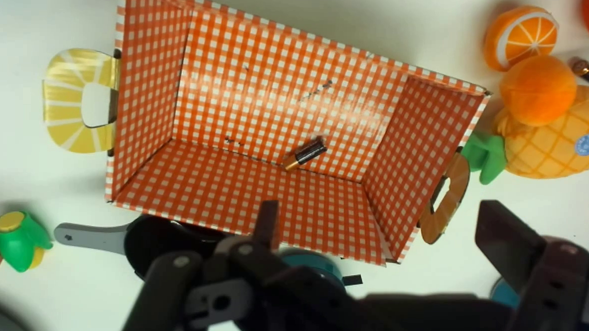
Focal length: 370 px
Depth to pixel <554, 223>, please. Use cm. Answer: 45.4 centimetres.
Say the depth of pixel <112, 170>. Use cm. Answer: 29.7 centimetres.
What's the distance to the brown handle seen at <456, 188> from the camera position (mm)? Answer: 274 millimetres.
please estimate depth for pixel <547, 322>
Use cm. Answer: 7.5 centimetres.
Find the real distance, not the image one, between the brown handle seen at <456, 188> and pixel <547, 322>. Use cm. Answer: 21.2 centimetres.
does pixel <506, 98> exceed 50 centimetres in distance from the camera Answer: Nope.
